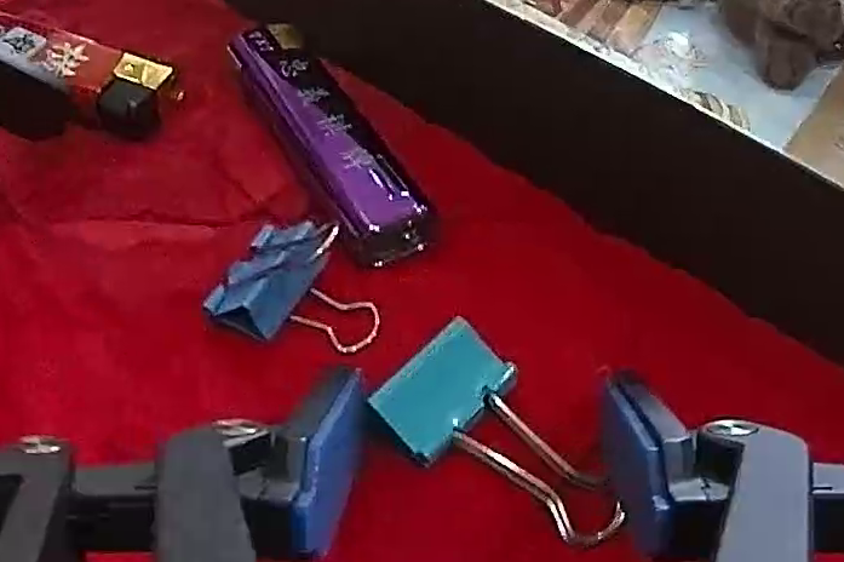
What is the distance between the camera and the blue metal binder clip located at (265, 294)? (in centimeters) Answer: 17.6 cm.
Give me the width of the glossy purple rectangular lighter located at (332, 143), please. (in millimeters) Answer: 20 mm.
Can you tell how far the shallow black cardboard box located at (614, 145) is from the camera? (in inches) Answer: 7.6 in.
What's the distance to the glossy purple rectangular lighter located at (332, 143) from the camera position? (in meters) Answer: 0.209 m.
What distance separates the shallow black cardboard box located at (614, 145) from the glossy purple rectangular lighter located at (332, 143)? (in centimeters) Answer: 6.5 cm.
